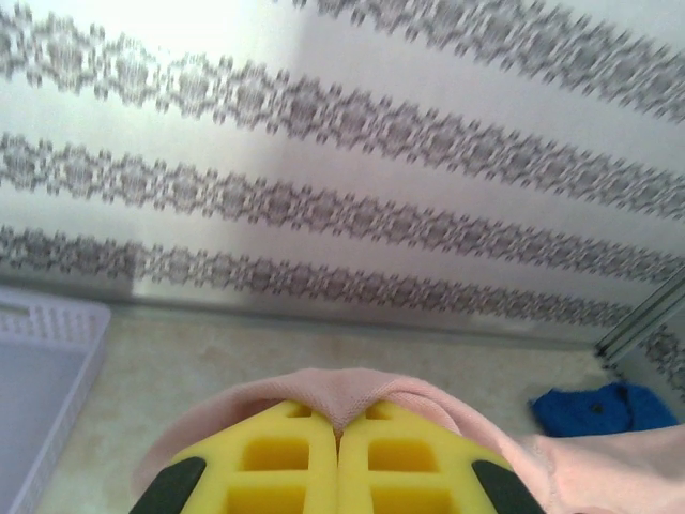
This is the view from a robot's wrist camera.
Along the camera's viewing axis, the spot at [567, 141] is 55.1 centimetres out.
Taking the spot at [466, 111] as the reference, the spot at [282, 258] is farther away by 11.8 centimetres.
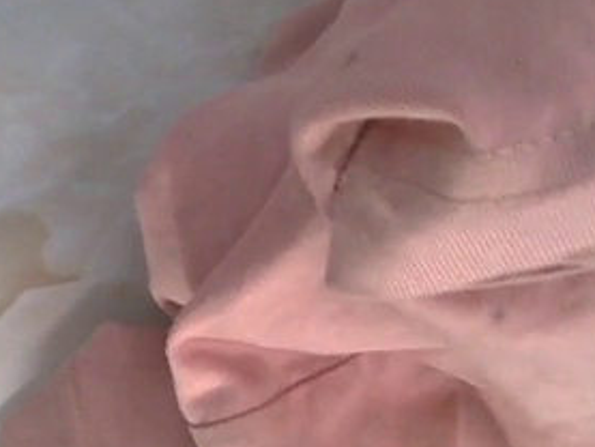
Along the camera's viewing axis, the spot at [325, 308] is 17.5 centimetres out.
Taking the spot at [258, 263] as the reference, the spot at [123, 190] is farther away by 9.0 centimetres.
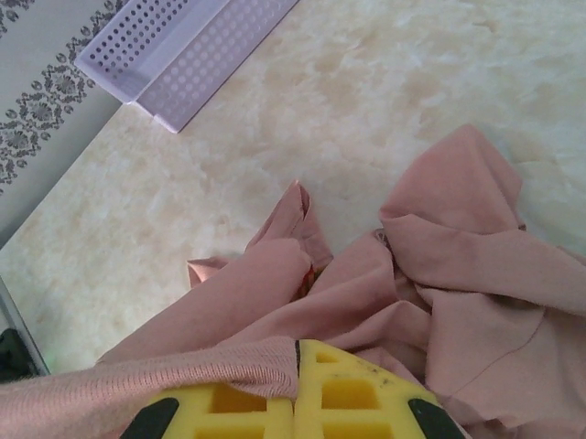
Along the camera's viewing axis, the spot at [58, 336] is 44.0 centimetres out.
Taking the spot at [548, 148] as the reference, the spot at [33, 187] is farther away by 32.6 centimetres.
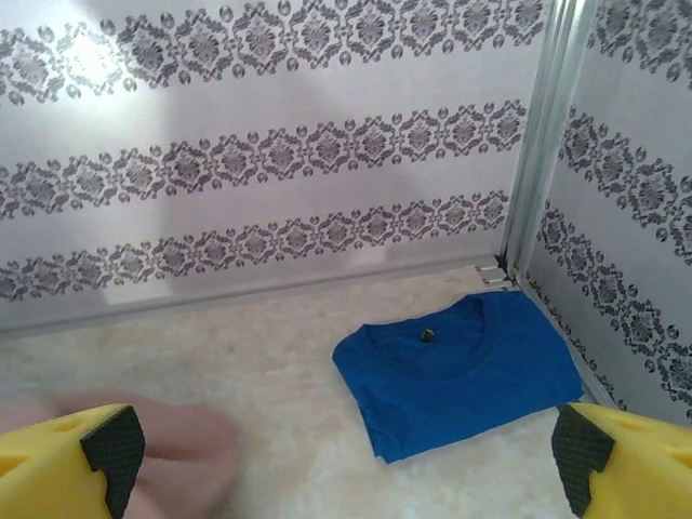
Along the camera's viewing axis, the spot at [204, 263] is 62.3 centimetres out.
